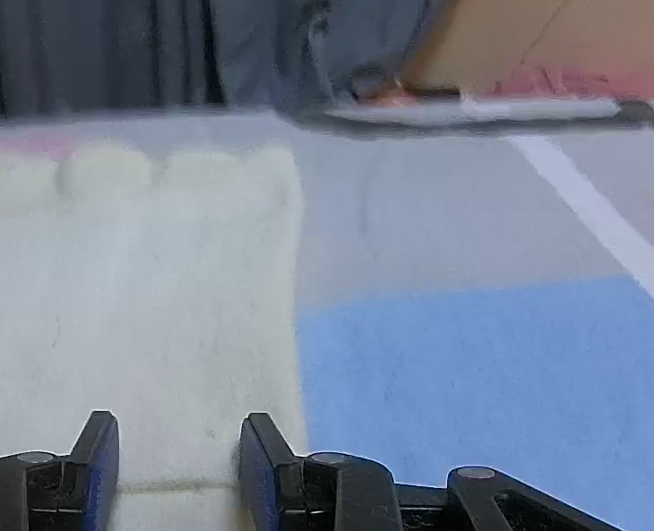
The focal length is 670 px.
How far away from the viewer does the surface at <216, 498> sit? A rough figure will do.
About 0.16 m.
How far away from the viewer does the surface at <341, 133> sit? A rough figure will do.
About 0.33 m.
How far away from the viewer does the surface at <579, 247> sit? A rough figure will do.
About 0.26 m.
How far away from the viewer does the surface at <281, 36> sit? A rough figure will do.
About 1.11 m.
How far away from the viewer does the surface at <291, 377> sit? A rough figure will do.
About 0.19 m.
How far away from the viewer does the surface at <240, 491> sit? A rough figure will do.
About 0.16 m.
